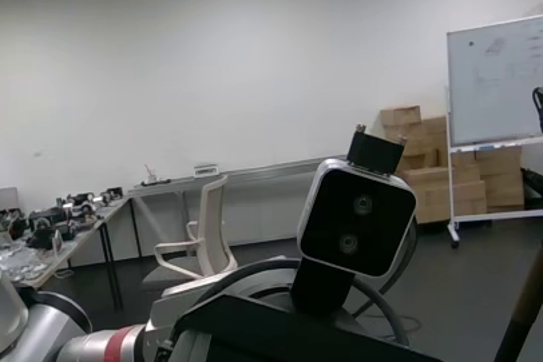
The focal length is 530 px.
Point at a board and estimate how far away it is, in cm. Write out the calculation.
Location: (492, 82)
Opposite edges: (494, 24), (499, 141)
Apparent span = sqrt((499 - 494)**2 + (141 - 24)**2) = 117 px
Real span ~ 85.7 cm
Distance from the camera = focal length * real span / apparent span = 530 * 85.7 / 117 = 388.2 cm
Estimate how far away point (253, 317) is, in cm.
20.7
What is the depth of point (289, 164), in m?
4.801
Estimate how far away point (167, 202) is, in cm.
497.7
